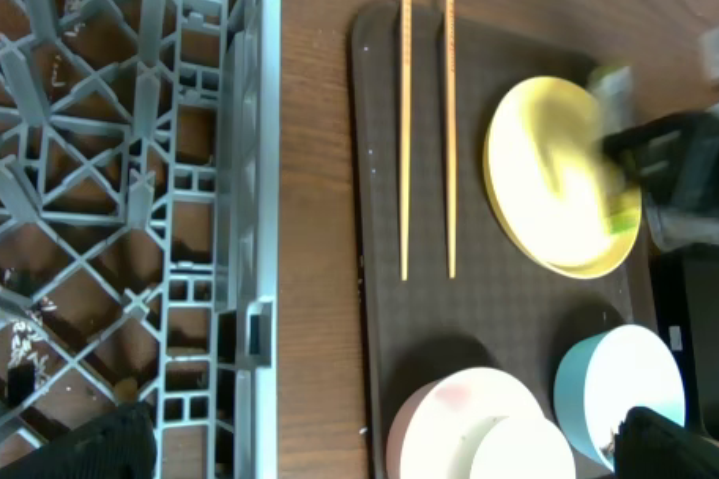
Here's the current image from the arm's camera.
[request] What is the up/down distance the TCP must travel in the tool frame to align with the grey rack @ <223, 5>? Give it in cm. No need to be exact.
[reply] Up: 7 cm
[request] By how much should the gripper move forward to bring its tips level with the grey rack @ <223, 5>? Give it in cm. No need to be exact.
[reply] About 30 cm
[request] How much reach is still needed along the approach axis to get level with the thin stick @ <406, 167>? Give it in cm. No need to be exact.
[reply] About 31 cm
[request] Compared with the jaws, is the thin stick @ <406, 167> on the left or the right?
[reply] Right
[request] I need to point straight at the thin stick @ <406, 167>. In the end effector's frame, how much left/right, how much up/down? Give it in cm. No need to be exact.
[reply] Right: 1 cm; down: 4 cm
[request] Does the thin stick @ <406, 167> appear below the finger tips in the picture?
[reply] No
